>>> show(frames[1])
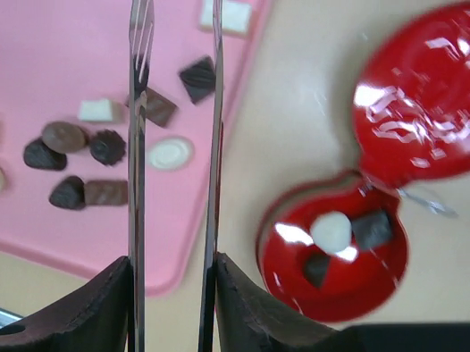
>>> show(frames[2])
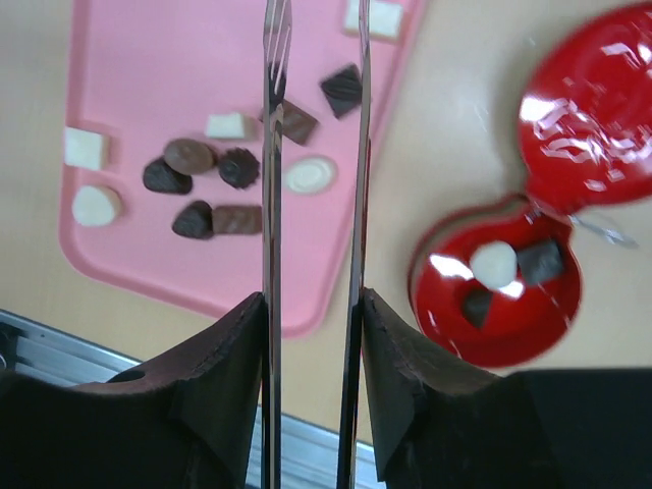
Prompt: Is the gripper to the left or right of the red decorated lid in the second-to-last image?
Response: left

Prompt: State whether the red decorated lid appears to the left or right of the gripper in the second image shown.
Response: right

